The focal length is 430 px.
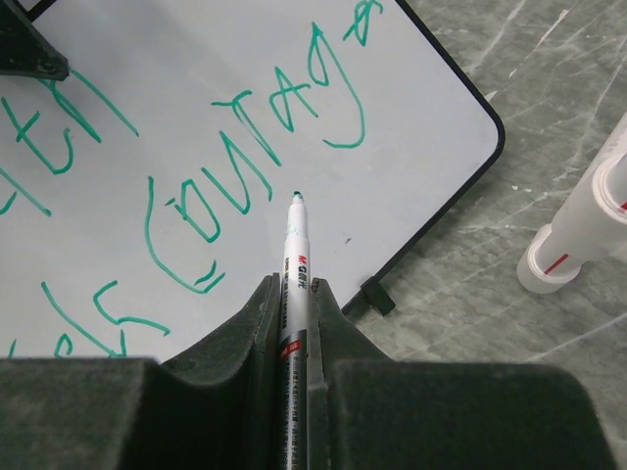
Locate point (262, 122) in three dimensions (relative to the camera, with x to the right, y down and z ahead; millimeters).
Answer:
(-37, -81, 306)

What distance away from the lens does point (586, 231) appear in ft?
0.63

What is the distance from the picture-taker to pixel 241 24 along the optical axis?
0.30 m

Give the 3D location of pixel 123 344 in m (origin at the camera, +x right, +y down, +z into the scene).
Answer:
(-0.136, 0.078, 0.303)

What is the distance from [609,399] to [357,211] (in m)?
0.22

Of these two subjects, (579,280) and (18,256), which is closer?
(18,256)

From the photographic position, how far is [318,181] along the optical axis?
0.32 meters

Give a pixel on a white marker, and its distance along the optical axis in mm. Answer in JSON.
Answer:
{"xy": [298, 246], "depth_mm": 156}

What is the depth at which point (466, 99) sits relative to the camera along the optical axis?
32.7 cm

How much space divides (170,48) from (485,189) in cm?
27.2

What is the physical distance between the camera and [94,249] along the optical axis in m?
0.29

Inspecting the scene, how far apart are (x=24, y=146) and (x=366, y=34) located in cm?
25.0

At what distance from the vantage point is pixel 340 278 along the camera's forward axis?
32.6 cm

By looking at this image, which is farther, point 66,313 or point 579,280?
point 579,280

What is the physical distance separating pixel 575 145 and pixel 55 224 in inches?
16.17

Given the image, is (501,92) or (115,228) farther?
(501,92)

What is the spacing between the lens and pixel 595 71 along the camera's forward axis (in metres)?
0.37

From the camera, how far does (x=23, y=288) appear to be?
0.948ft
